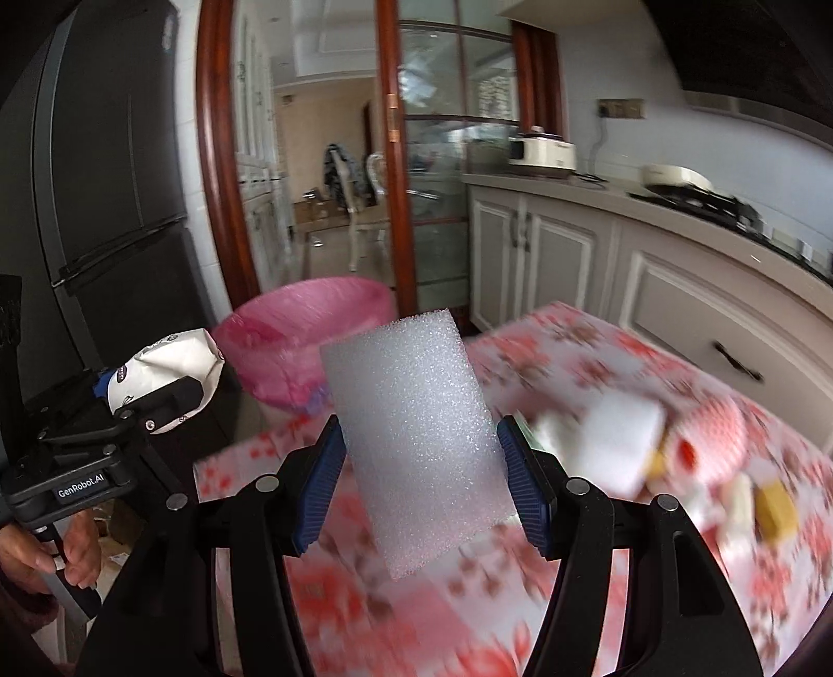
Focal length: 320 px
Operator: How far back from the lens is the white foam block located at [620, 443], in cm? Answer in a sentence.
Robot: From the lens, the white foam block located at [620, 443] is about 19.0 centimetres away.
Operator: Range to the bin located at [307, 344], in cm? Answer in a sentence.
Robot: The distance between the lens and the bin located at [307, 344] is 32.2 centimetres.
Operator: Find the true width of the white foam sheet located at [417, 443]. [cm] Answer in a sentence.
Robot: Edge to edge, the white foam sheet located at [417, 443] spans 5.4 centimetres.
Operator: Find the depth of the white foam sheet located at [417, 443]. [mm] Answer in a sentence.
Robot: The z-distance from the camera to the white foam sheet located at [417, 443] is 112 millimetres.
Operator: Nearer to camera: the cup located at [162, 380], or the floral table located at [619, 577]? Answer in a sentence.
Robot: Of the cup located at [162, 380] and the floral table located at [619, 577], the lower depth value goes to the cup.
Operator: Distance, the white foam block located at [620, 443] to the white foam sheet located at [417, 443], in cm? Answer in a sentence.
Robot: Going straight from the white foam block located at [620, 443] to the white foam sheet located at [417, 443] covers 16.8 centimetres.
